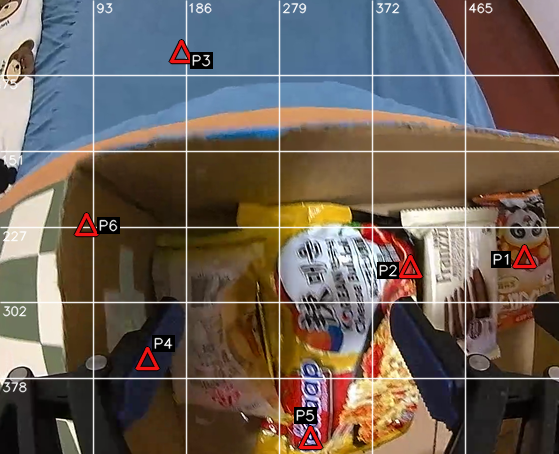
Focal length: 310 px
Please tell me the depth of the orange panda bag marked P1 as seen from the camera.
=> 18.8 cm.
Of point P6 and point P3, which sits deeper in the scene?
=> Point P3.
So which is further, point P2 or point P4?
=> Point P2.
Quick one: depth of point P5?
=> 15.2 cm.
